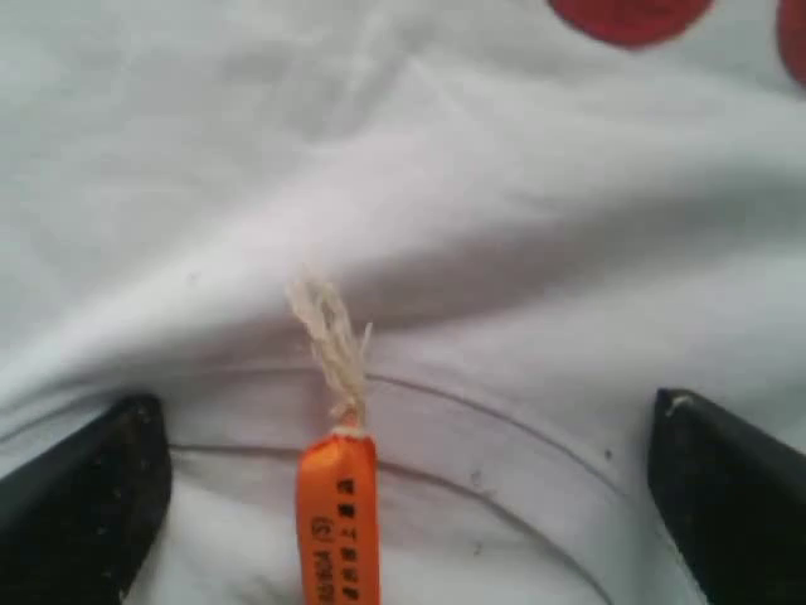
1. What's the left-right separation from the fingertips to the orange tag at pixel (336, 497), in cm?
Around 1.2 cm to the left.
